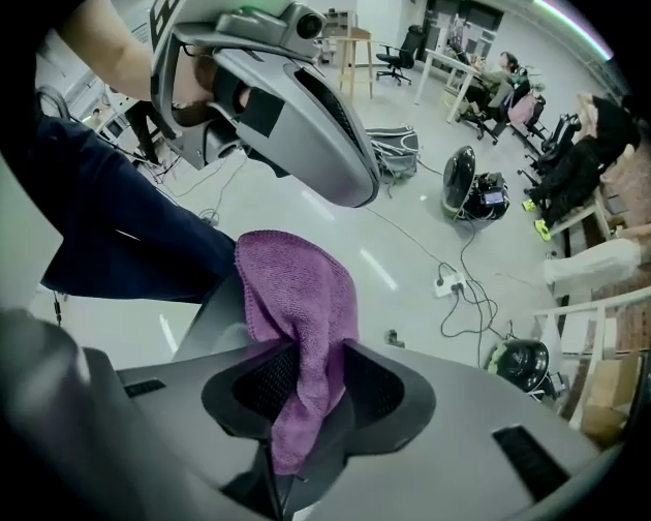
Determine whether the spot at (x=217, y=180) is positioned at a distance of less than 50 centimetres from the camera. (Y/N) N
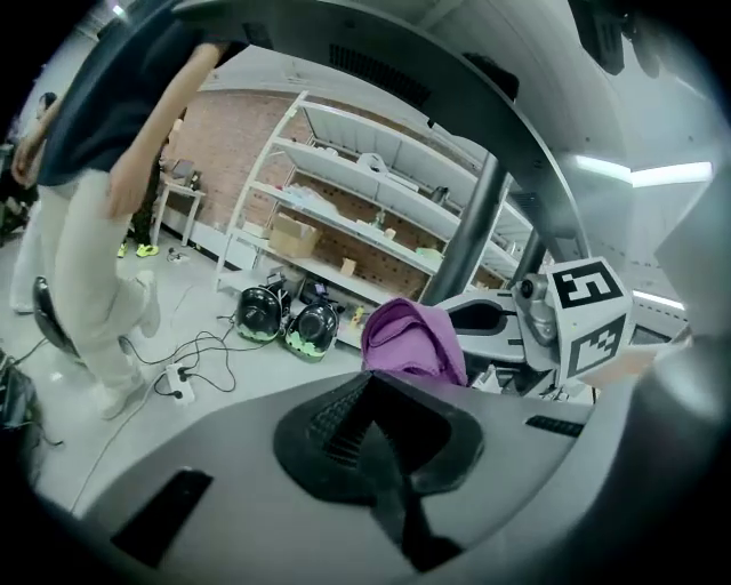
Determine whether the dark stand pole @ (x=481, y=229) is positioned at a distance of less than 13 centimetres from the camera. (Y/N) N
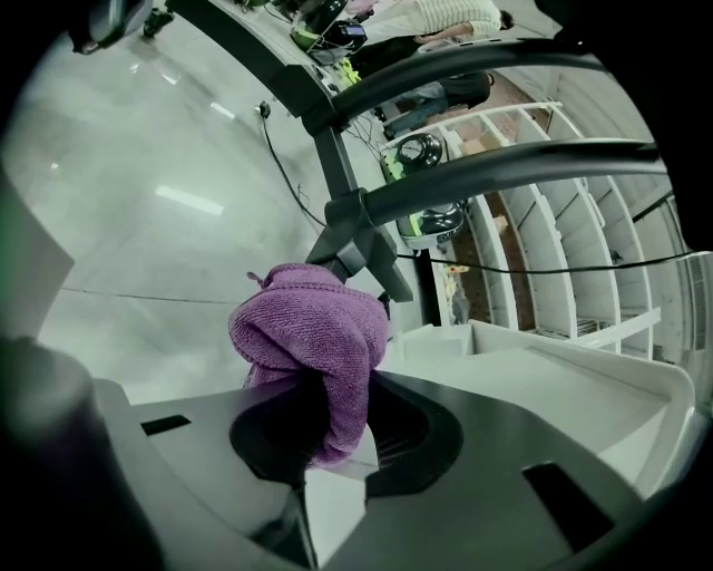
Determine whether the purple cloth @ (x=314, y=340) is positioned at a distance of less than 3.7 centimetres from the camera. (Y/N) N
